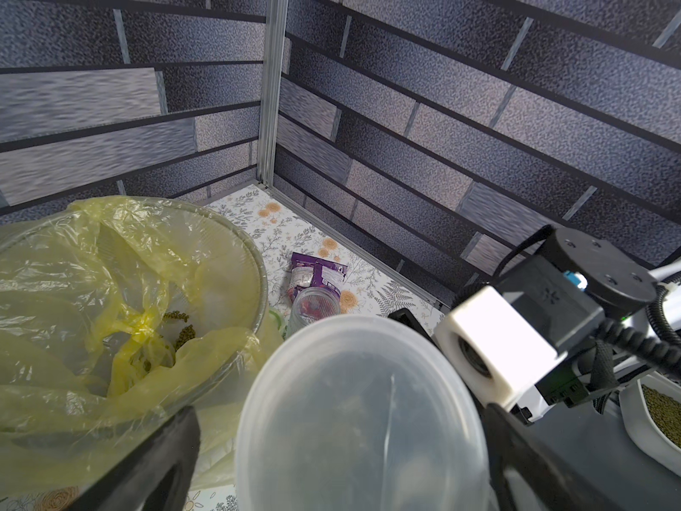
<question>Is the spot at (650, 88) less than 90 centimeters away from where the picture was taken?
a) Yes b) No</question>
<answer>a)</answer>
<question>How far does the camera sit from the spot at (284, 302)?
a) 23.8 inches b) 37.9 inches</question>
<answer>a)</answer>
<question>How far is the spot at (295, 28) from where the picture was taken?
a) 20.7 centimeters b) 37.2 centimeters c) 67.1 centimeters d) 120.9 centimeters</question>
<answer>c)</answer>
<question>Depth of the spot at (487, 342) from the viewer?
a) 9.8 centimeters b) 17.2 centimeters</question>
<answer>a)</answer>
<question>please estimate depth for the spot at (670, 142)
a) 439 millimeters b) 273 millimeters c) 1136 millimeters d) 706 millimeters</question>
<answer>a)</answer>
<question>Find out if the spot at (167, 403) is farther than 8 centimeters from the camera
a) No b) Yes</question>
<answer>b)</answer>
